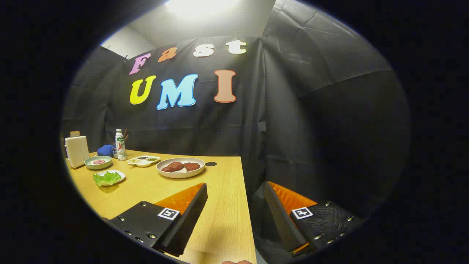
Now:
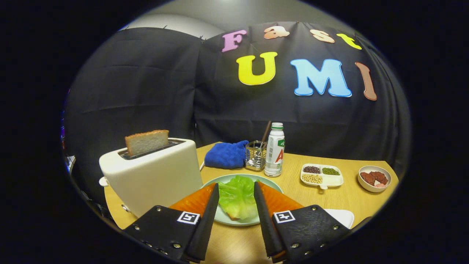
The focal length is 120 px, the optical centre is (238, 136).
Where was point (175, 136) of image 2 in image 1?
hidden
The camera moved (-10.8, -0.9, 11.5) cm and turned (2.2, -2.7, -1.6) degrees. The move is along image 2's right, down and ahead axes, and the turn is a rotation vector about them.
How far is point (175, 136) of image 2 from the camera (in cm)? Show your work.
Same point in image 1: hidden, so can't triangulate
Depth ≈ 96.1 cm
